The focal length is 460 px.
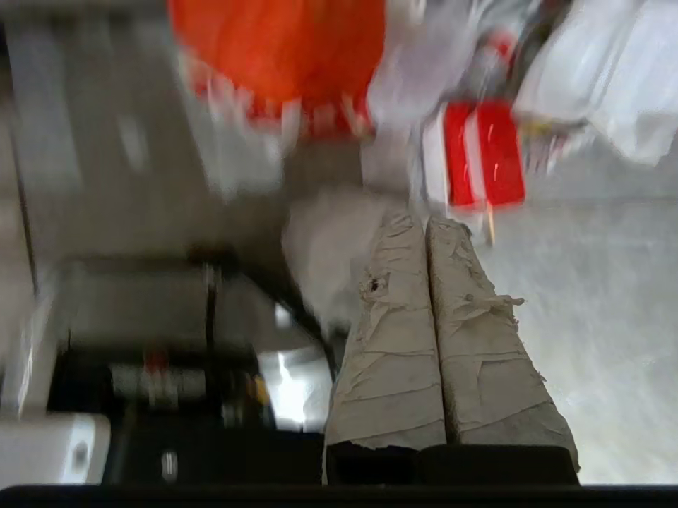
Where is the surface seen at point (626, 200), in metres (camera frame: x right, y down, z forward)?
(0.491, -0.091, 0.735)

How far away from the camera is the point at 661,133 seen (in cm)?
58.2

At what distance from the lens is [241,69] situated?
0.514m

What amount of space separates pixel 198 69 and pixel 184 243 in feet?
1.286

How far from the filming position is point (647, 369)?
767mm

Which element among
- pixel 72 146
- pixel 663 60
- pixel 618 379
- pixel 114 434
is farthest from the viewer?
pixel 72 146

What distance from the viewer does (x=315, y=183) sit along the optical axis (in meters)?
0.809

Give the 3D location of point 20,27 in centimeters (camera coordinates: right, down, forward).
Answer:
(-54.5, -39.0, 84.3)

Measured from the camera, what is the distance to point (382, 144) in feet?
2.566

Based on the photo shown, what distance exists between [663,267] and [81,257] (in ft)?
3.435

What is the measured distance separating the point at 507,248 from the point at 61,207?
0.807 metres

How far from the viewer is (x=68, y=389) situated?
63.0 cm

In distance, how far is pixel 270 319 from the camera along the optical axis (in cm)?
59.2

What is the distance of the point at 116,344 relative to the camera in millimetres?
619

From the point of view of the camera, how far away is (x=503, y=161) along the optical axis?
68.8 centimetres

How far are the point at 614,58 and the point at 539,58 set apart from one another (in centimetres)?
9.8

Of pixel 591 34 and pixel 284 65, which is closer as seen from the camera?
pixel 284 65

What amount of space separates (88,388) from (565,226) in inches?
30.00

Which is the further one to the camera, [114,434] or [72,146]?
[72,146]

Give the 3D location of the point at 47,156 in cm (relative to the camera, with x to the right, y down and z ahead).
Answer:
(-52.1, -17.6, 87.3)

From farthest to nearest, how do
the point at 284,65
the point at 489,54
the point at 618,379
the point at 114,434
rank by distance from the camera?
the point at 618,379 → the point at 489,54 → the point at 284,65 → the point at 114,434

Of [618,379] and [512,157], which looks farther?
[618,379]

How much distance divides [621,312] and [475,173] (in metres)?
0.377
